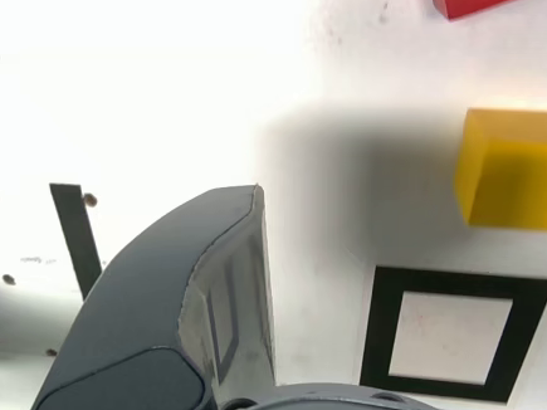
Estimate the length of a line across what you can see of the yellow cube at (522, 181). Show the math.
Real size ≈ 5.2 cm
Edges: (520, 228), (527, 113)
Size in pixels = √((527 − 520)² + (228 − 113)²) = 115 px
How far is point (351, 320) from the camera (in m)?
0.306
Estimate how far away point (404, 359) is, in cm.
31.7
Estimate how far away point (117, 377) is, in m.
0.072
